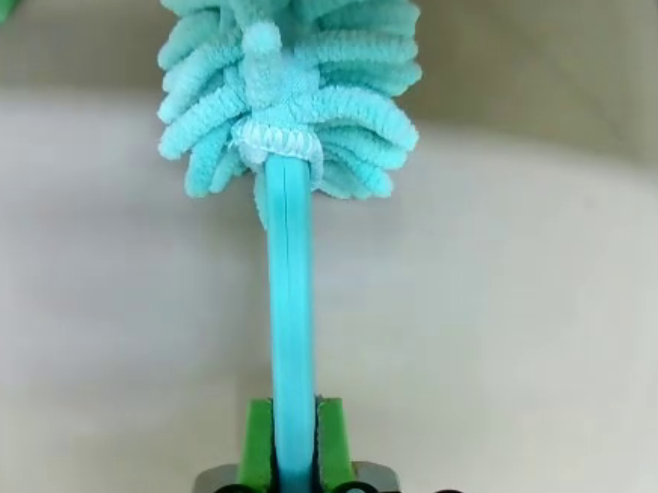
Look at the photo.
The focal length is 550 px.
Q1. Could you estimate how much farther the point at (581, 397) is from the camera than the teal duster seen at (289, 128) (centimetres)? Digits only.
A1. 9.0

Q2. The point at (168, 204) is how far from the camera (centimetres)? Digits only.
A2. 18.1

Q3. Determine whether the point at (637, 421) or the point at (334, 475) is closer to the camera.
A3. point at (334, 475)

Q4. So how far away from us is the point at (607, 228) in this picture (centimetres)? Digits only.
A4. 21.8

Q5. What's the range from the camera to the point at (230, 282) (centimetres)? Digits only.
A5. 18.5

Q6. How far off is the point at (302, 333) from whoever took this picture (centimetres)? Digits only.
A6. 12.4

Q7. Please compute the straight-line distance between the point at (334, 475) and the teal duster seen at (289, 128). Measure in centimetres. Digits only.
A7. 7.8

